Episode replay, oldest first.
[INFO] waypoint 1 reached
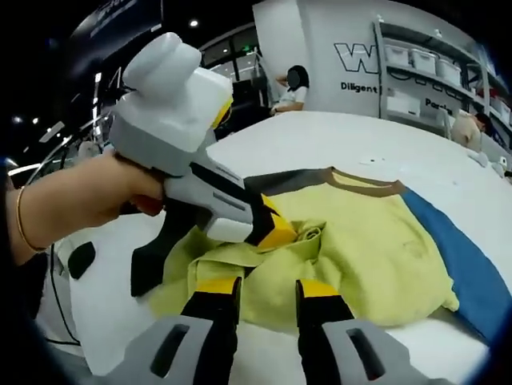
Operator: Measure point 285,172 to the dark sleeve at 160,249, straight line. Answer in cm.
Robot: 21.5
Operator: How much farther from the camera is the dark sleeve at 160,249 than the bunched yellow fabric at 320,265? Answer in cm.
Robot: 3.9
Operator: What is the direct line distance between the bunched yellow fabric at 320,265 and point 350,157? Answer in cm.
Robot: 27.4
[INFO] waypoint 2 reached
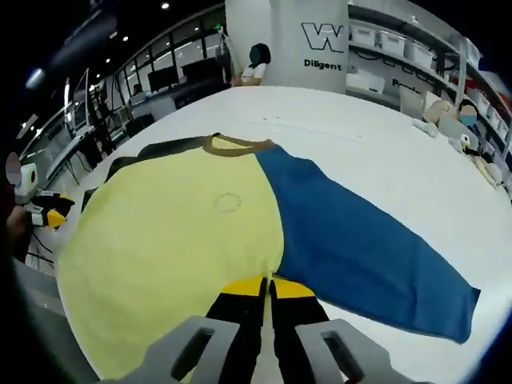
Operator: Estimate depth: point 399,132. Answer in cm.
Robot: 37.3
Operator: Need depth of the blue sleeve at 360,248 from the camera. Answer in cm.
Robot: 14.5
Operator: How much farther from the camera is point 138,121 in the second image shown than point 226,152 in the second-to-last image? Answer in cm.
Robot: 123.8
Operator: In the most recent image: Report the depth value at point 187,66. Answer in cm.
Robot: 235.7
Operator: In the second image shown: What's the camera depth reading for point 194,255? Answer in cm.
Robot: 14.7
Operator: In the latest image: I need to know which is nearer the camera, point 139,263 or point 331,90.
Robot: point 139,263
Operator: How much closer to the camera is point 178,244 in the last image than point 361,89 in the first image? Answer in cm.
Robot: 149.5
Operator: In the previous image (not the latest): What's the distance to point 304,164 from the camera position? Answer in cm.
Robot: 31.6
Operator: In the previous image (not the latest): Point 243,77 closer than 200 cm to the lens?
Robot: no
